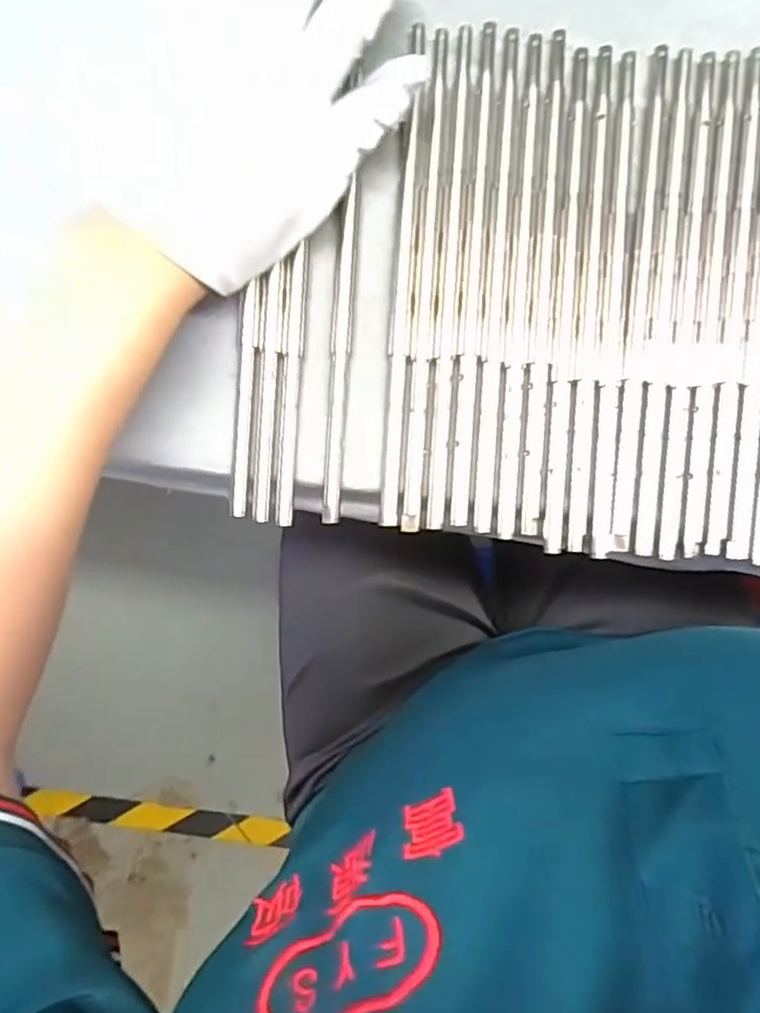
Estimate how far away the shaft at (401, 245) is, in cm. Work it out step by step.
Opposite edges: (416, 24), (388, 520)
Actual size ≈ 21.3 cm
Size in pixels = √((416 − 388)² + (520 − 24)²) = 497 px
Focal length ≈ 690 px
Distance from the camera = focal length × actual size / size in pixels = 690 × 21.3 / 497 = 29.6 cm
